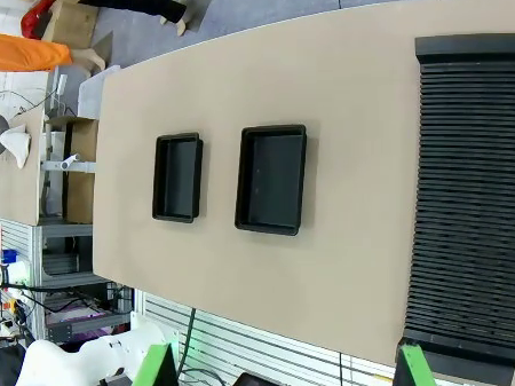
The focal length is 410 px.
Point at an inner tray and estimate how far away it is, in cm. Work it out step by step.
Location: (272, 150)
Edges: (266, 233), (275, 126)
Span in the image = √((275 − 266)² + (233 − 126)²) = 107 px
Real span ≈ 19.2 cm
Distance from the camera = focal length × real span ÷ span in the image = 410 × 19.2 ÷ 107 = 73.6 cm
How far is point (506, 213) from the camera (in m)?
0.497
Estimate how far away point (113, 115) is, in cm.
105.4
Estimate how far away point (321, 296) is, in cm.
69.9
